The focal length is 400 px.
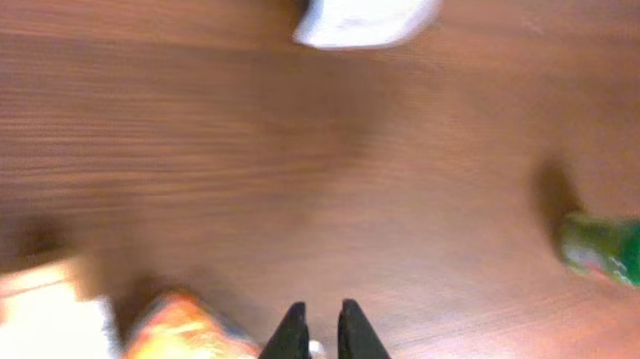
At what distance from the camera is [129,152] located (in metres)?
0.251

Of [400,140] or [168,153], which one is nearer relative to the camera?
[168,153]

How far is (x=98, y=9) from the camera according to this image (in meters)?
0.243

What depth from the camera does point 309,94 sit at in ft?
0.994

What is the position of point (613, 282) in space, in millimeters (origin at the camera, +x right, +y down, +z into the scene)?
(364, 128, 477)

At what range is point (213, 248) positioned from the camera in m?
0.273

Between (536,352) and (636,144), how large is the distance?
0.302 metres

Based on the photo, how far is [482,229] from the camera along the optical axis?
38.1cm

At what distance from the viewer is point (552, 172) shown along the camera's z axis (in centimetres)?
42.5

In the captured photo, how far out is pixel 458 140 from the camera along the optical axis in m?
0.367

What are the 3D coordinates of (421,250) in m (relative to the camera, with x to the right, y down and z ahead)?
(0.090, 0.063, 0.348)

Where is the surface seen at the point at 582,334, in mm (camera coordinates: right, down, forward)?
(306, 181, 450)

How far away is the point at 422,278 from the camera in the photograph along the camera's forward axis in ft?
1.146

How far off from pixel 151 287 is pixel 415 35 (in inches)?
11.35

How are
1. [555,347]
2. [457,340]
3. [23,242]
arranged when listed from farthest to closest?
[555,347]
[457,340]
[23,242]

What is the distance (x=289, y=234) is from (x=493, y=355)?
10.03 inches

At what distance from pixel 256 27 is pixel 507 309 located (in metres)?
0.356

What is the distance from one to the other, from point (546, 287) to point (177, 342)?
0.380 meters

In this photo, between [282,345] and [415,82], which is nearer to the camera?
[282,345]

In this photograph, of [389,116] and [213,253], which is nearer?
[213,253]

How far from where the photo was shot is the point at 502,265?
39.3 cm

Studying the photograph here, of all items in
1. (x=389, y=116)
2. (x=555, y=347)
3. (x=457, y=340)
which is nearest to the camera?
(x=389, y=116)

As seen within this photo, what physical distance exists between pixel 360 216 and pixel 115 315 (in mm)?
186
